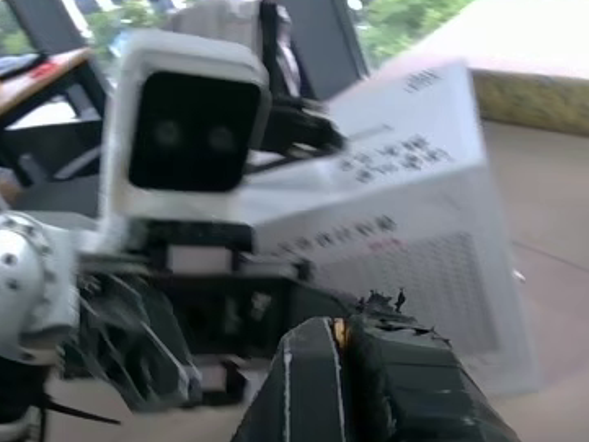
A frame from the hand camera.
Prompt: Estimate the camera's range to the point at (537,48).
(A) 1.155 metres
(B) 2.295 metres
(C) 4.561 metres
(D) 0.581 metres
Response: D

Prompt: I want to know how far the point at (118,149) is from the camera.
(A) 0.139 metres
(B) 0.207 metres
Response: B

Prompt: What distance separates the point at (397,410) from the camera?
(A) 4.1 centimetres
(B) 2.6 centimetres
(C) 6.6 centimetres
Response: C

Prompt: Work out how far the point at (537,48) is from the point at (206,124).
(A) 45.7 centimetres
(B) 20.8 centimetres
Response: A

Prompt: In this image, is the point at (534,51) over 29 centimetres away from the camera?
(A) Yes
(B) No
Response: A

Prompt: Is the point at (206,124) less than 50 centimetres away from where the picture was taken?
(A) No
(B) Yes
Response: B

